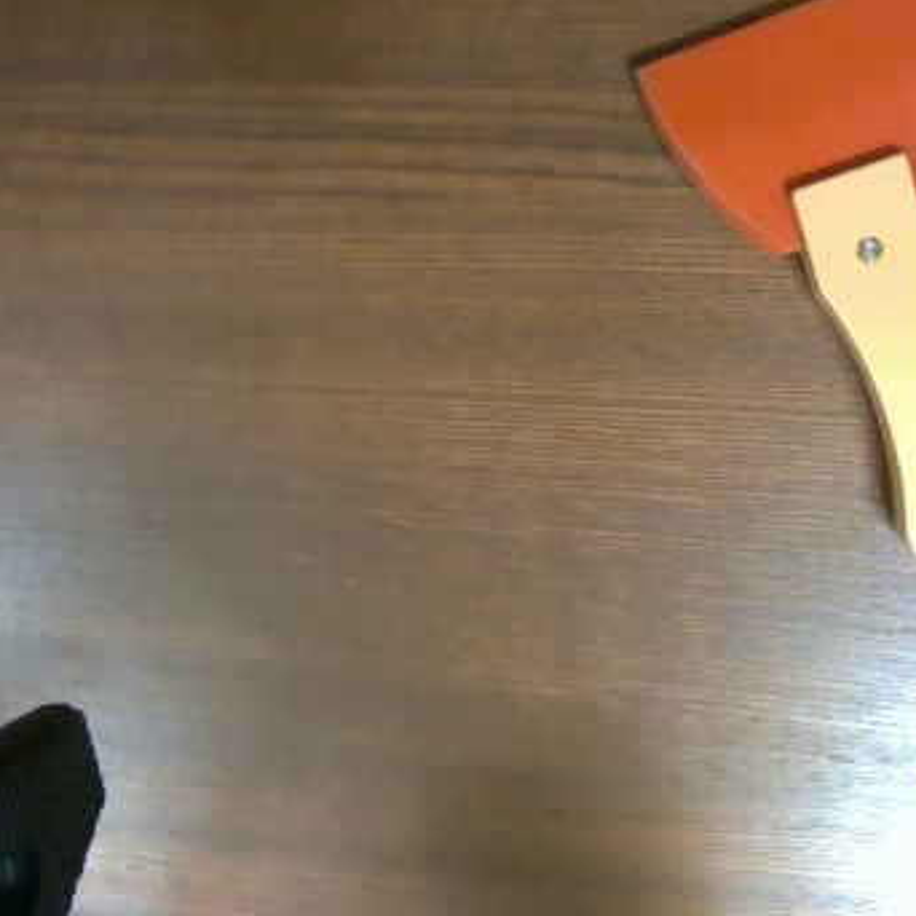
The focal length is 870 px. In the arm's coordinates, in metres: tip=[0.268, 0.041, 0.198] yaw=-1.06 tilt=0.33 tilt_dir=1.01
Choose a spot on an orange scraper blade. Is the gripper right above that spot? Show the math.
Orange scraper blade: at (828, 84)
Going straight down, the gripper lands at: (604, 447)
Offset right in the picture ≈ 0.066 m
Offset up in the picture ≈ 0.116 m
Picture right, in the arm's axes = (cos(yaw), sin(yaw)) = (cos(-1.06), sin(-1.06)) = (0.489, -0.872)
Picture up, in the arm's axes = (-sin(yaw), cos(yaw)) = (0.872, 0.489)
Move = offset right * picture right + offset up * picture up = 0.066 * (0.489, -0.872) + 0.116 * (0.872, 0.489) = (0.133, -0.001) m
Target = tip + move = (0.268, 0.041) + (0.133, -0.001) = (0.401, 0.040) m
Distance to move = sqrt(0.133^2 + (-0.001)^2) = 0.133 m
Lined up (within 0.02 m)? 0.133 >= 0.02, so no
